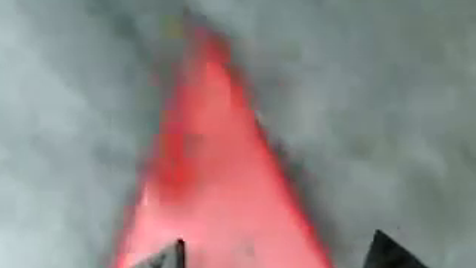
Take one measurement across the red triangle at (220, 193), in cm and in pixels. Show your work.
Actual span ≈ 3.8 cm
Edges: (117, 244), (280, 164)
Apparent span = sqrt((280 - 117)^2 + (244 - 164)^2) = 182 px
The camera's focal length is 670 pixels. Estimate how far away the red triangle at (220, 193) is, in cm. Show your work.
Depth = focal length * actual span / apparent span = 670 * 3.8 / 182 = 14.0 cm
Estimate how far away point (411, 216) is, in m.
0.140
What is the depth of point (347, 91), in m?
0.118
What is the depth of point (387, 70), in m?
0.116
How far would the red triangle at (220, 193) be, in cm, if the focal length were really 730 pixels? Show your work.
Depth = focal length * actual span / apparent span = 730 * 3.8 / 182 = 15.2 cm
